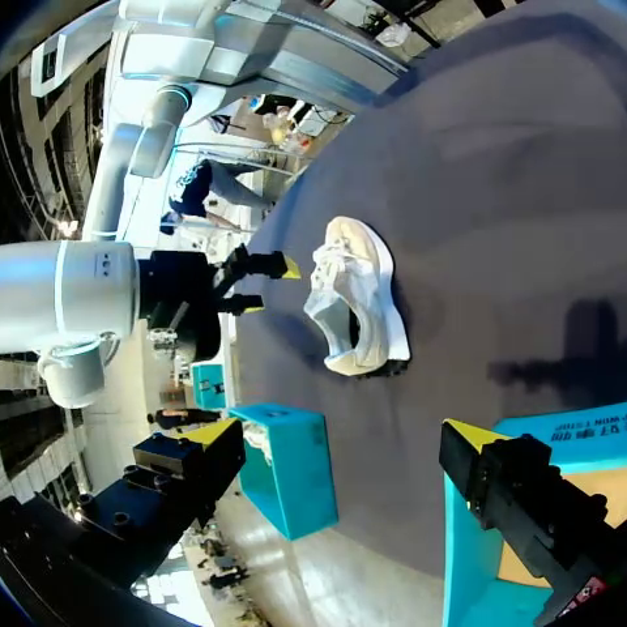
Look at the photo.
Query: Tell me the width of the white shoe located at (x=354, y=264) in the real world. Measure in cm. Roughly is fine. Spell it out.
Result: Thirteen centimetres
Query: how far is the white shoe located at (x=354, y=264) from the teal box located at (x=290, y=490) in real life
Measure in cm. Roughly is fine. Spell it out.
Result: Forty-eight centimetres
